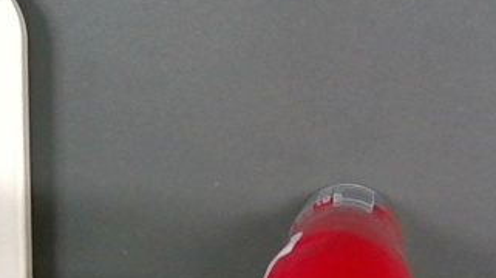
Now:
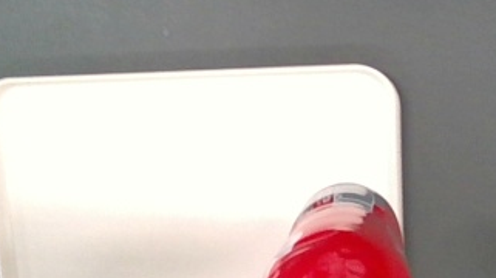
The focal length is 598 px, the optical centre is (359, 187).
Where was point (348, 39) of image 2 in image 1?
out of view
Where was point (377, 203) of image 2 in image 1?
moved
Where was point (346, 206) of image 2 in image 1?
moved
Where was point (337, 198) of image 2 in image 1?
moved
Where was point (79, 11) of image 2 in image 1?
out of view
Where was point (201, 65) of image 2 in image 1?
out of view
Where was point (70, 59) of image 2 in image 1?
out of view
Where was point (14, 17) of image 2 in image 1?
out of view
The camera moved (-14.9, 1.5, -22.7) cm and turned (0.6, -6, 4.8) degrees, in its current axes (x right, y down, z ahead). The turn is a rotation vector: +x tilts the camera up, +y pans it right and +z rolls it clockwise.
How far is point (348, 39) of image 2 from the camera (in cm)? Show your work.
Match in image 1: out of view, so can't triangulate
Estimated depth ~ 50.7 cm
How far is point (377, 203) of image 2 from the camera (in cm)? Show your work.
Match in image 1: it moved, so can't triangulate
Estimated depth ~ 27.1 cm
